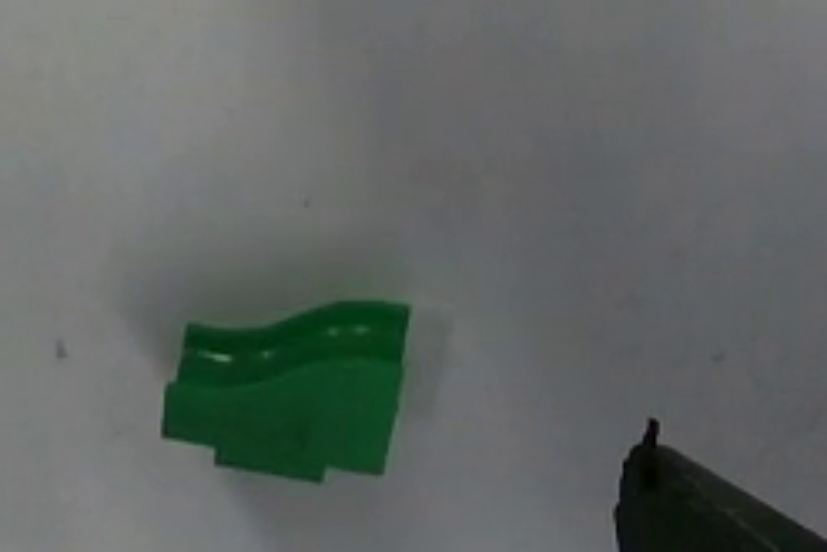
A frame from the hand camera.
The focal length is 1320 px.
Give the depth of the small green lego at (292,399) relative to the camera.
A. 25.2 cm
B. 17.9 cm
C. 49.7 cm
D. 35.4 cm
B
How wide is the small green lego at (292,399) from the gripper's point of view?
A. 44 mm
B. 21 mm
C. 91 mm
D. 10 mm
B
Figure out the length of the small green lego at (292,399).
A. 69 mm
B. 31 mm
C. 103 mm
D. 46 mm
B
